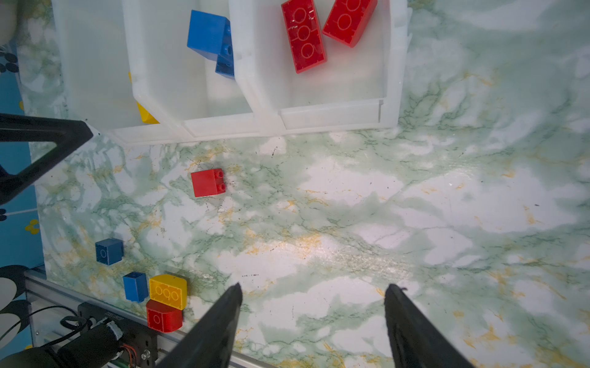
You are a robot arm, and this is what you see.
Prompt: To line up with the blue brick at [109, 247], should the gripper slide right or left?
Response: left

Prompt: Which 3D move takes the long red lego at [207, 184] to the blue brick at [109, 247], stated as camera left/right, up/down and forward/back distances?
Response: left by 19.8 centimetres, then down by 9.9 centimetres, then forward by 7.1 centimetres

